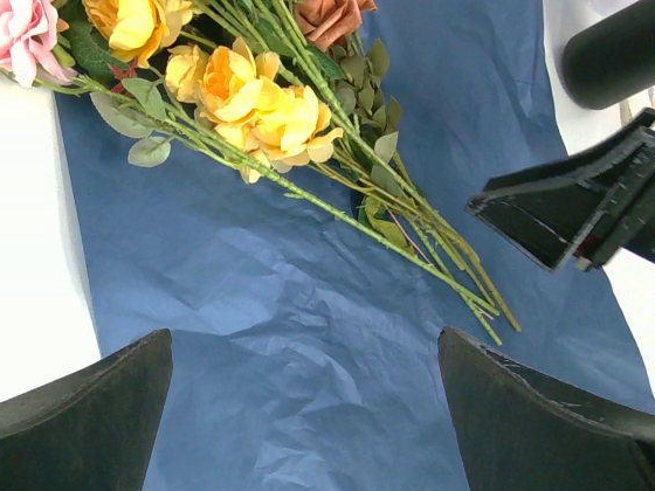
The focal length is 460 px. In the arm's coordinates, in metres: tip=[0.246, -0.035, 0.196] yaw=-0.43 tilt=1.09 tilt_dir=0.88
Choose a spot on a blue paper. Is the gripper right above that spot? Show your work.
Blue paper: pixel (308, 447)
Spot straight below the gripper: (190, 346)
Error right in the image ≈ 0.087 m
Error up in the image ≈ -0.072 m
Image right, in the arm's axes = (cos(yaw), sin(yaw)) = (cos(-0.43), sin(-0.43)) = (0.909, -0.417)
Image up, in the arm's axes = (-sin(yaw), cos(yaw)) = (0.417, 0.909)
Move = error right · image right + error up · image up = 0.087 · (0.909, -0.417) + (-0.072) · (0.417, 0.909) = (0.049, -0.102) m
New position = tip + move = (0.246, -0.035) + (0.049, -0.102) = (0.295, -0.137) m
Length of the move = √(0.049² + (-0.102)²) = 0.113 m
Lined up (within 0.02 m)? 0.113 ≥ 0.02, so no
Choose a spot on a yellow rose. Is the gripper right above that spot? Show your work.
Yellow rose: pixel (185, 69)
Spot straight below the gripper: (190, 346)
Error right in the image ≈ -0.019 m
Error up in the image ≈ 0.172 m
Image right, in the arm's axes = (cos(yaw), sin(yaw)) = (cos(-0.43), sin(-0.43)) = (0.909, -0.417)
Image up, in the arm's axes = (-sin(yaw), cos(yaw)) = (0.417, 0.909)
Move = error right · image right + error up · image up = -0.019 · (0.909, -0.417) + 0.172 · (0.417, 0.909) = (0.054, 0.164) m
New position = tip + move = (0.246, -0.035) + (0.054, 0.164) = (0.300, 0.129) m
Length of the move = √(0.054² + 0.164²) = 0.173 m
Lined up (within 0.02 m)? 0.173 ≥ 0.02, so no
